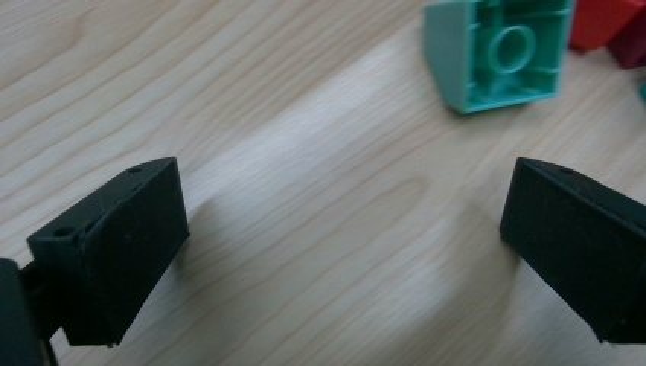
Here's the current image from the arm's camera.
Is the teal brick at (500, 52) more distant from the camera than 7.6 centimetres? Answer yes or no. Yes
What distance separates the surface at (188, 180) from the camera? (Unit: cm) 10.2
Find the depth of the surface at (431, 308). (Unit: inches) 3.5
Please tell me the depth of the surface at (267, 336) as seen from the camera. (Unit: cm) 8.6
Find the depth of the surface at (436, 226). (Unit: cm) 9.7
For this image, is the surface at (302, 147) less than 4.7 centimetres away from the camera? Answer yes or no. No
